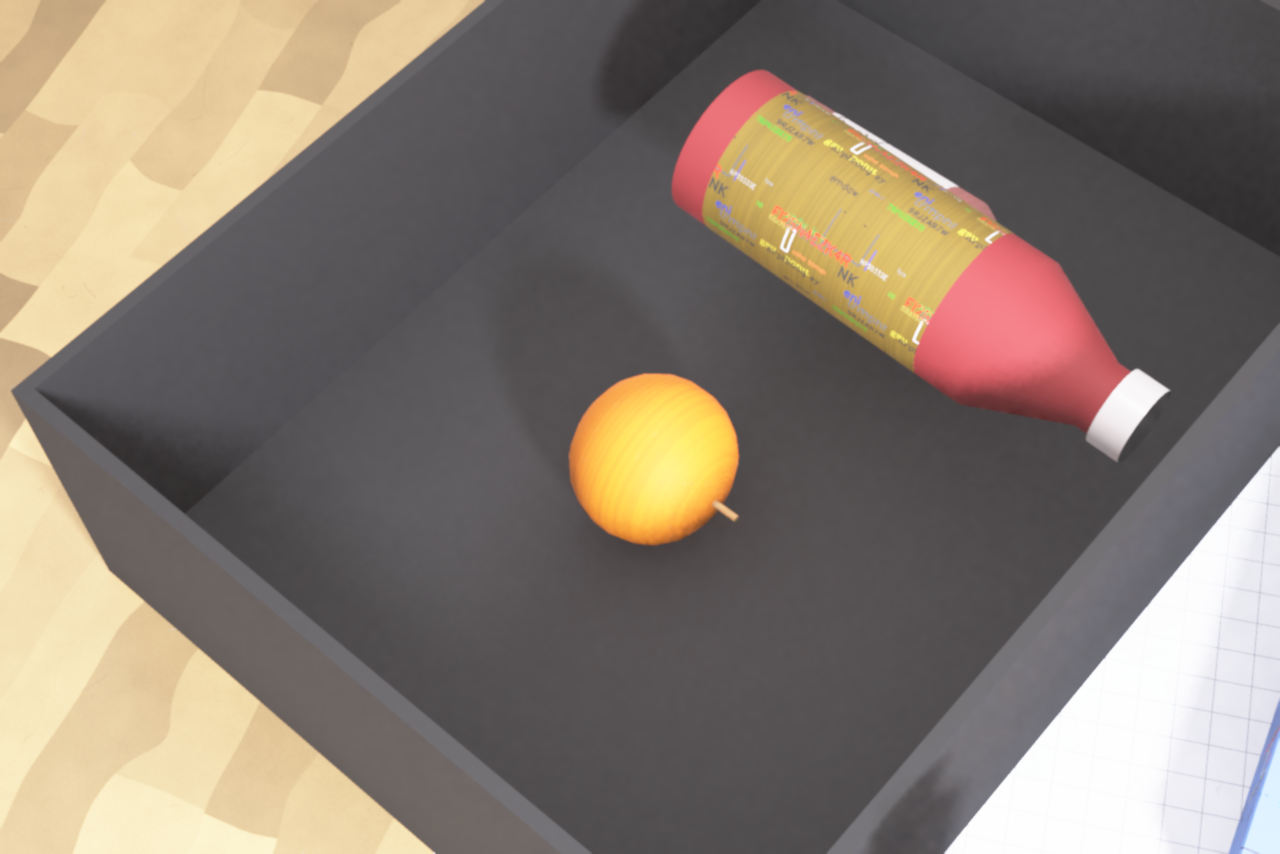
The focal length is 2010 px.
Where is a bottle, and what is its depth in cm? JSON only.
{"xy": [906, 264], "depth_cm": 68.7}
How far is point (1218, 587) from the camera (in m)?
0.72
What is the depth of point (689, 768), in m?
0.69
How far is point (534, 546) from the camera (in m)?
0.74
